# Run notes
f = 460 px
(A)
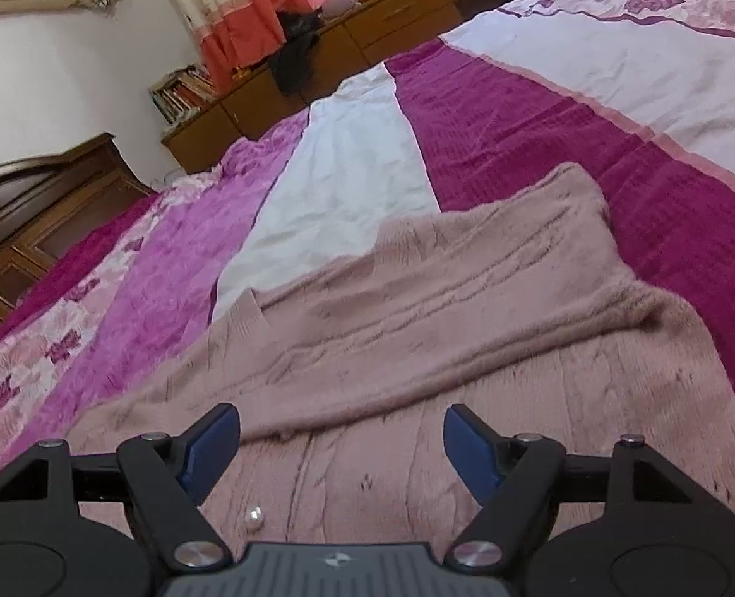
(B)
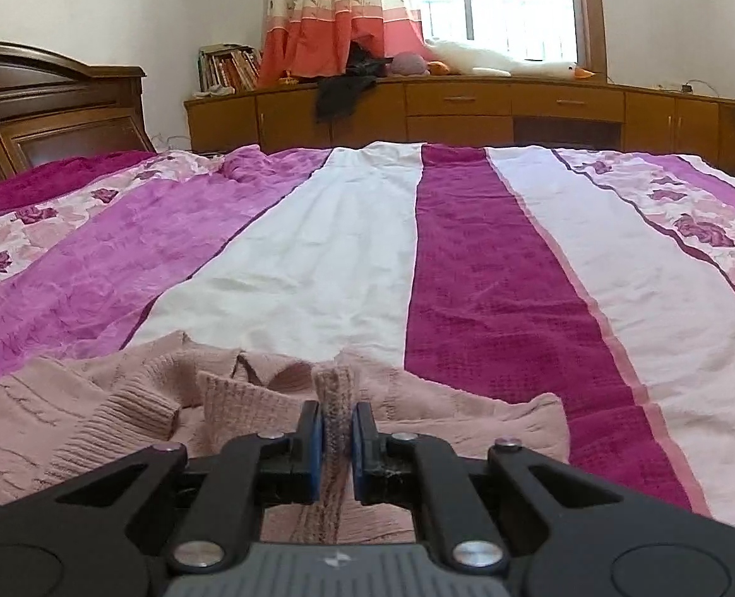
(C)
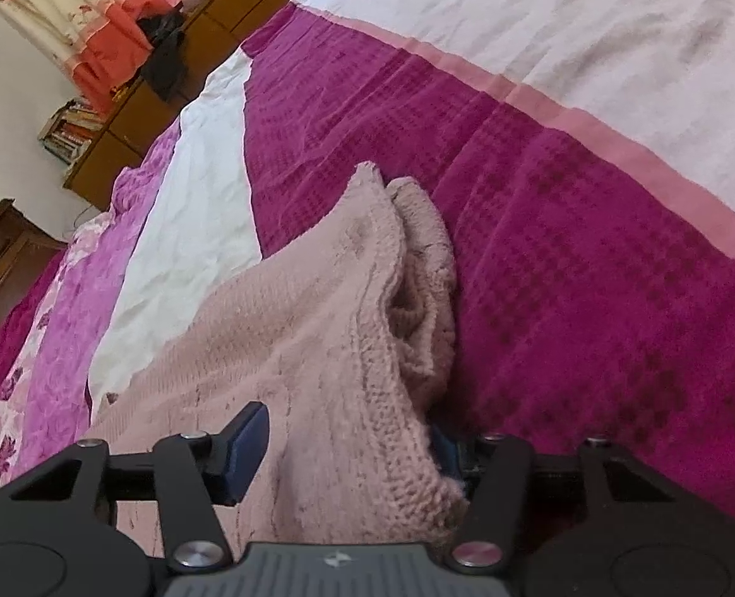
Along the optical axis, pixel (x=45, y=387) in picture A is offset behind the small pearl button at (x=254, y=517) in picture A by 43.3 cm.
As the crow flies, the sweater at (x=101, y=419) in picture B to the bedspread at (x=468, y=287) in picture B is 36.9 cm.
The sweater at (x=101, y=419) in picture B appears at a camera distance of 25.9 cm.
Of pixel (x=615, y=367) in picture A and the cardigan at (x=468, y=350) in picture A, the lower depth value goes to pixel (x=615, y=367) in picture A.
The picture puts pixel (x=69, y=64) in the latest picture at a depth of 189.3 cm.
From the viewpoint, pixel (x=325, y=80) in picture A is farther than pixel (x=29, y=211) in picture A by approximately 84.8 cm.
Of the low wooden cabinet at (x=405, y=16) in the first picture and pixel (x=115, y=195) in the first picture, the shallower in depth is pixel (x=115, y=195) in the first picture.
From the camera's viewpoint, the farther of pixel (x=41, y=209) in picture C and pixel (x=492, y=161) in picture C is pixel (x=41, y=209) in picture C.
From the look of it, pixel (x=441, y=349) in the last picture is 14.1 cm from the camera.
